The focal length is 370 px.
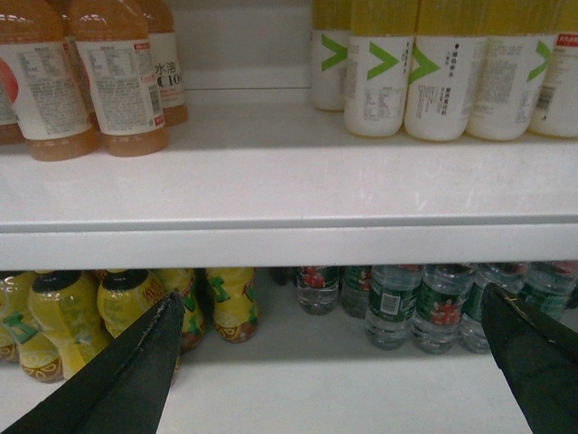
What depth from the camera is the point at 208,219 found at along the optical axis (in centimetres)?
26.2

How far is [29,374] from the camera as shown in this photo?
1.523 ft

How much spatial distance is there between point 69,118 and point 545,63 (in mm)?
461

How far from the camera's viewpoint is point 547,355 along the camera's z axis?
0.078 meters

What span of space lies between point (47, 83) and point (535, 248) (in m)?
0.433

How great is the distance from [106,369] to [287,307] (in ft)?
1.765

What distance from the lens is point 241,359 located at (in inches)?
20.14

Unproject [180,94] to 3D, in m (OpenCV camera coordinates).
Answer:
(-0.147, -0.168, 0.457)

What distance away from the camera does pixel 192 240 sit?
0.857 feet

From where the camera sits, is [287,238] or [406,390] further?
[406,390]

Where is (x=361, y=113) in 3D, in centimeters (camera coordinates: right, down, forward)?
(6.9, -12.1, 38.4)

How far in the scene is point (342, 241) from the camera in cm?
26.3

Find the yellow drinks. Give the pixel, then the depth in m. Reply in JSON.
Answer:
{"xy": [62, 312], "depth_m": 0.384}

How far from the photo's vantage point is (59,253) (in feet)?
0.864

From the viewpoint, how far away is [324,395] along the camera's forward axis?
46.7cm

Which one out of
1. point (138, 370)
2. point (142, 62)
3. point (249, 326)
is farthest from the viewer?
point (249, 326)

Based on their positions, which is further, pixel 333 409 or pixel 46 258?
pixel 333 409

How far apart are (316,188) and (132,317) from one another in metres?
0.247
